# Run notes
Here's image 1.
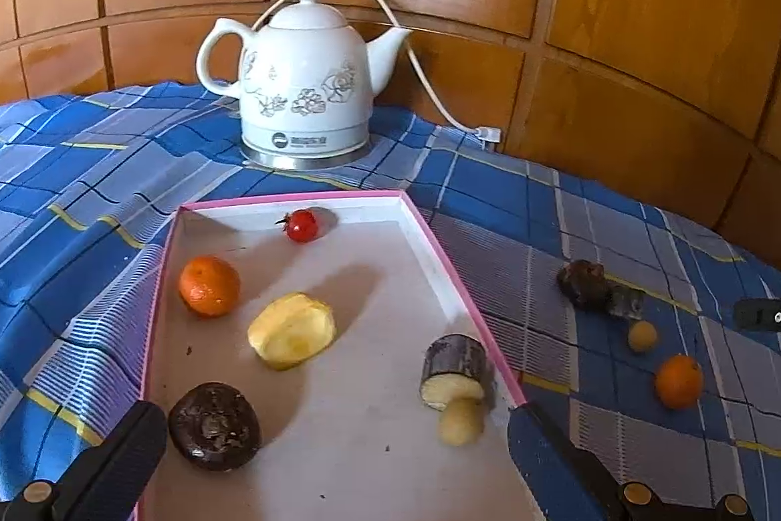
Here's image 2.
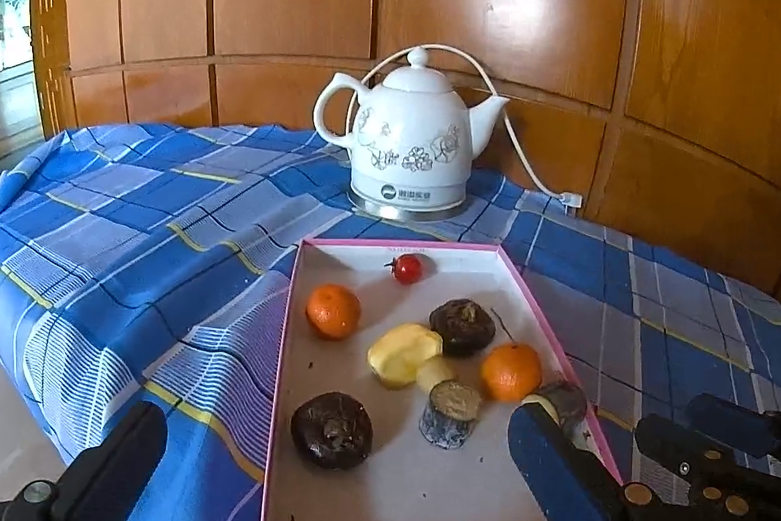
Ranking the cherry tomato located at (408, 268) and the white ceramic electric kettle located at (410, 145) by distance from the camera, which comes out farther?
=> the white ceramic electric kettle
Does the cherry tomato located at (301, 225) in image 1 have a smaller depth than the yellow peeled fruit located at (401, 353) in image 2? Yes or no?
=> no
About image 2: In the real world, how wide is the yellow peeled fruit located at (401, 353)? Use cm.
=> approximately 3.3 centimeters
